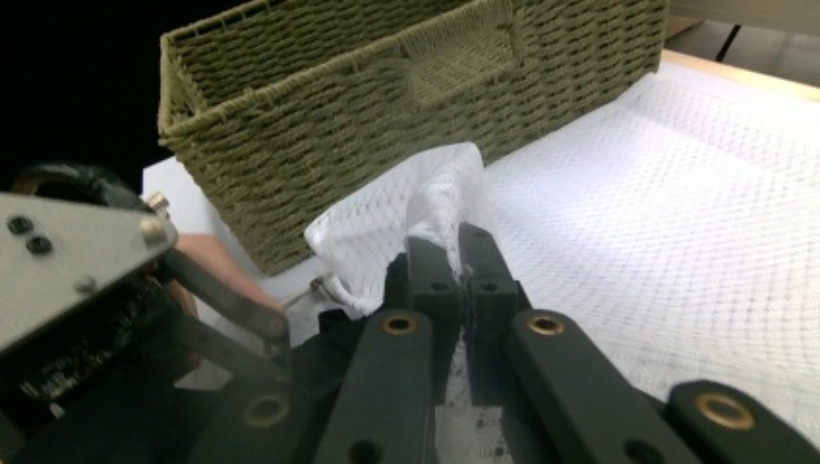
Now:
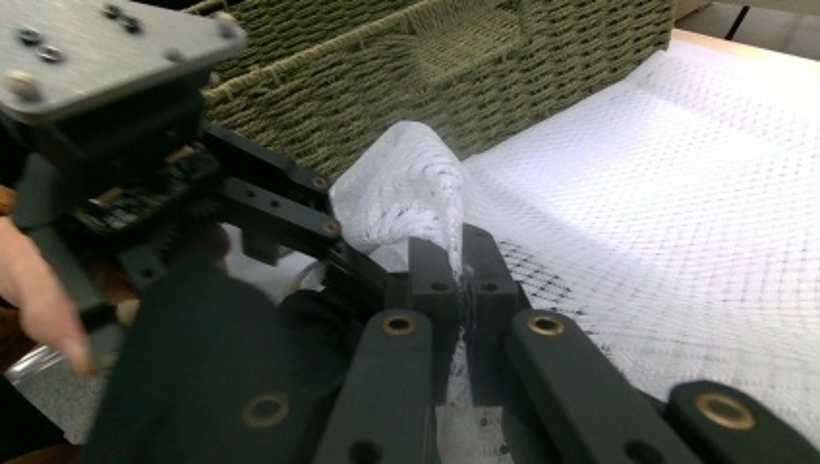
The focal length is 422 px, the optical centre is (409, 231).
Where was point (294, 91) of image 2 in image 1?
[288, 113]
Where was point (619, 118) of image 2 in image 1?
[610, 140]
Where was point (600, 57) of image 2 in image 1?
[591, 78]
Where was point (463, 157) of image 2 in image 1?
hidden
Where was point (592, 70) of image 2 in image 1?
[584, 91]
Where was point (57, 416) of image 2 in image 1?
hidden
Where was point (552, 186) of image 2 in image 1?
[543, 207]
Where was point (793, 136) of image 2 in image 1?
[779, 159]
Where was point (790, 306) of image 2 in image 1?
[776, 331]
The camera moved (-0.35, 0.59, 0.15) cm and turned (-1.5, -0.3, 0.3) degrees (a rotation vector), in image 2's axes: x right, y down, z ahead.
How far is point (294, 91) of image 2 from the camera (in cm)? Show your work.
In image 1: (288, 113)
Lens distortion: small
Corrected for the turn = (288, 113) rotated by (1.5, 0.3, -0.3) degrees = (289, 102)
Shift in y = 102 - 91 = 11 px
Pixels from centre = 102 - 231 = -129 px
Depth = (focal length * move down - pixels from centre * move ahead) / shift = (422 * 0.59 - (-129) * 0.15) / 11 = (248.98 - (-19.35)) / 11 = 268.33 / 11 = 24.4 cm
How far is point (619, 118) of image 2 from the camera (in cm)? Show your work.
In image 1: (610, 140)
Lens distortion: small
Corrected for the turn = (610, 140) rotated by (1.5, 0.3, -0.3) degrees = (613, 127)
Shift in y = 127 - 118 = 9 px, too small to triangulate
Depth by eye: about 32.0 cm
